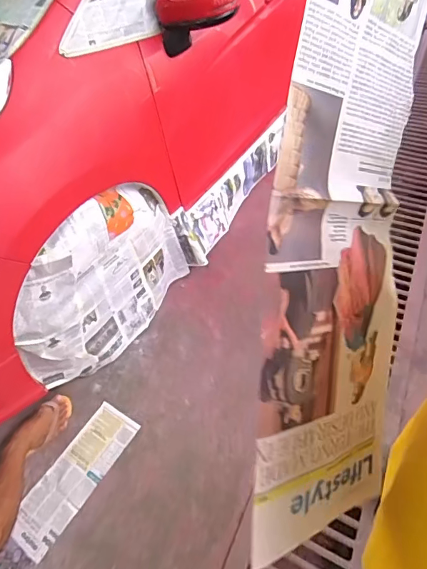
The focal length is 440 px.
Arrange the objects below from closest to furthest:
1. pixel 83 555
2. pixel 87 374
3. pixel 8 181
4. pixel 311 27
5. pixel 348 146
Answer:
1. pixel 311 27
2. pixel 348 146
3. pixel 83 555
4. pixel 8 181
5. pixel 87 374

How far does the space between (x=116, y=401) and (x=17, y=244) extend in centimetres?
63.4

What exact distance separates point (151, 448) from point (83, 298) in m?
0.508

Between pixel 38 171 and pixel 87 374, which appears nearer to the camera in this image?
pixel 38 171

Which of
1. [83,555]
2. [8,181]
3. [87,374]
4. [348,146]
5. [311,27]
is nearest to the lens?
[311,27]

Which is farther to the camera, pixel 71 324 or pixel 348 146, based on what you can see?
pixel 71 324

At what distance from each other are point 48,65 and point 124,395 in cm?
107.1

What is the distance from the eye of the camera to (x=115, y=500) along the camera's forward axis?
4.386 feet

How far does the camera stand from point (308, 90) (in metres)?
0.290

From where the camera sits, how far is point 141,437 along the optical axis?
57.14 inches

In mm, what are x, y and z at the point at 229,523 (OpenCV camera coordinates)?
(40, 635, 1294)

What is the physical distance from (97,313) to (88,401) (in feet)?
0.989

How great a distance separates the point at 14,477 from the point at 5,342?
363 millimetres

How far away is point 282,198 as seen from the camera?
30.2 centimetres

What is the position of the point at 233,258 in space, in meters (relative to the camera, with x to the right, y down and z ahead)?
(0.083, -0.120, 1.917)

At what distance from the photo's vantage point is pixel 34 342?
130.8cm

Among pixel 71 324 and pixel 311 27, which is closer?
pixel 311 27

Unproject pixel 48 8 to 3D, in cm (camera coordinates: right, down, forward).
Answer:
(-46.3, -77.4, 112.6)

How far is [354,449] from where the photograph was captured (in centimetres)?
41.4

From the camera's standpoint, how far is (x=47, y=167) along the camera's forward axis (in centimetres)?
141.7

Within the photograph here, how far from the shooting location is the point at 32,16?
3.693 ft

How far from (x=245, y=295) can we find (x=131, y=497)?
32.92 inches

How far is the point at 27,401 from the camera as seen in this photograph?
1387mm
